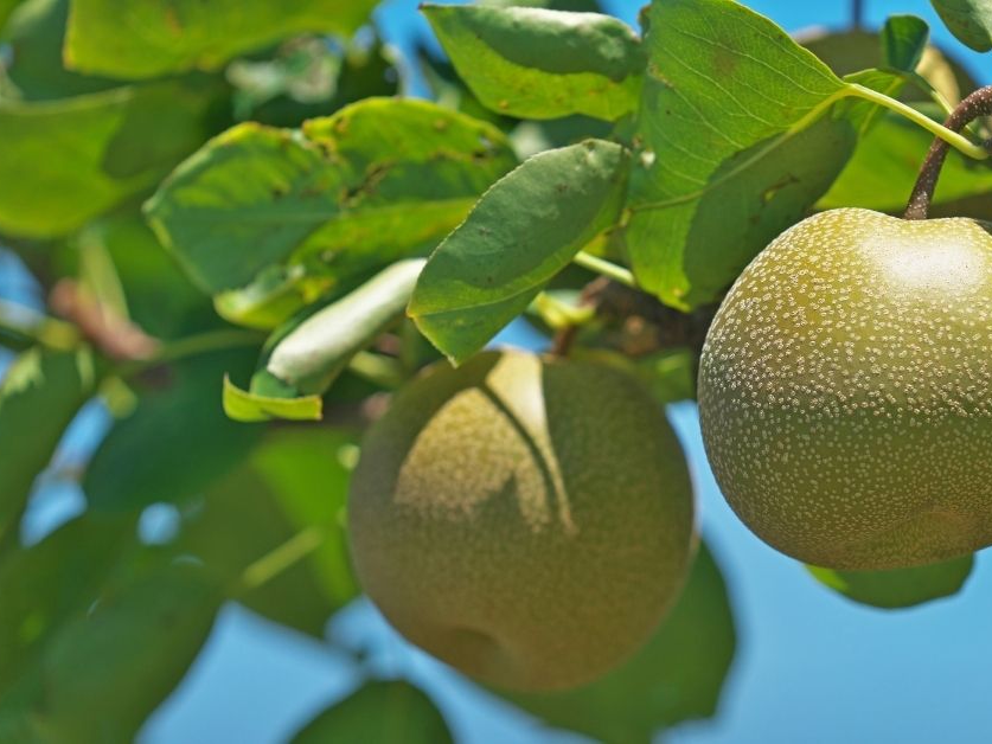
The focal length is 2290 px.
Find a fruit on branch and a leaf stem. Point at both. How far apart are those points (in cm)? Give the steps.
Fruit on branch: at (893, 389), depth ~ 45.8 cm
Leaf stem: at (921, 121), depth ~ 50.9 cm
Gap across the image ~ 6.0 cm
Depth gap = 50.9 - 45.8 = 5.1 cm
Straight-line distance = sqrt(gap across the image**2 + depth gap**2) = sqrt(6.0**2 + 5.1**2) = 7.9 cm
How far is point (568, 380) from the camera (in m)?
0.617
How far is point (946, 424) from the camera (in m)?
0.459
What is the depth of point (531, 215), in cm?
51.1
